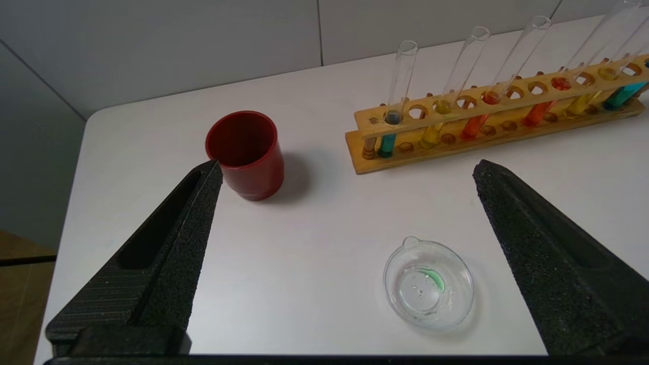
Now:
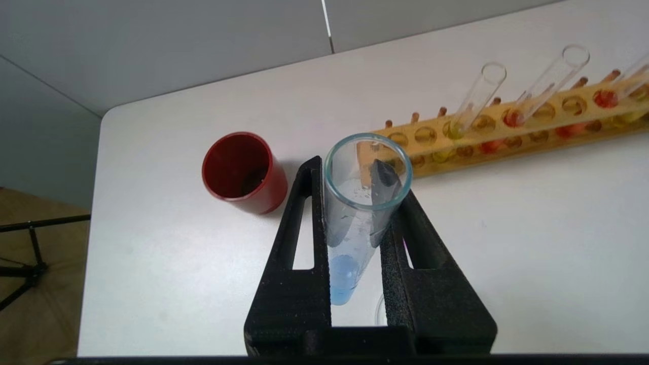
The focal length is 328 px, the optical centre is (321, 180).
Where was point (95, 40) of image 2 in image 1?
[101, 31]
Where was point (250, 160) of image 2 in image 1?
[248, 148]
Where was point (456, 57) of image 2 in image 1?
[430, 69]
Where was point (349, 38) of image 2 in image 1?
[337, 50]
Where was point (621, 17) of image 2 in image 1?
[555, 44]
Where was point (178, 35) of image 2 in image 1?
[183, 33]
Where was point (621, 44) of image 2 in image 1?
[559, 62]
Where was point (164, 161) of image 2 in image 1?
[153, 156]
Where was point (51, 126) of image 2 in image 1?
[27, 129]
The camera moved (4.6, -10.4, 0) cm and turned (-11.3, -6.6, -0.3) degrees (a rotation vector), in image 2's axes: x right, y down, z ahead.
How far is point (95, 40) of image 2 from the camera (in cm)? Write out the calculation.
Same point in image 1: (101, 31)
Lens distortion: small
Corrected for the turn = (101, 31) rotated by (11.3, 6.6, 0.3) degrees = (132, -42)
Shift in y = -42 − 40 = -82 px
Pixels from centre = -42 − 180 = -222 px
Depth = (focal length × move down − pixels from centre × move ahead) ÷ shift = (328 × (-10.4) − (-222) × 0) ÷ (-82) = (-3411.2 − 0) ÷ (-82) = -3411.2 ÷ (-82) = 41.6 cm
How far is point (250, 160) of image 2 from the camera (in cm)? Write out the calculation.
Same point in image 1: (248, 148)
Lens distortion: small
Corrected for the turn = (248, 148) rotated by (11.3, 6.6, 0.3) degrees = (285, 81)
Shift in y = 81 − 160 = -79 px
Pixels from centre = 81 − 180 = -99 px
Depth = (focal length × move down − pixels from centre × move ahead) ÷ shift = (328 × (-10.4) − (-99) × 0) ÷ (-79) = (-3411.2 − 0) ÷ (-79) = -3411.2 ÷ (-79) = 43.2 cm
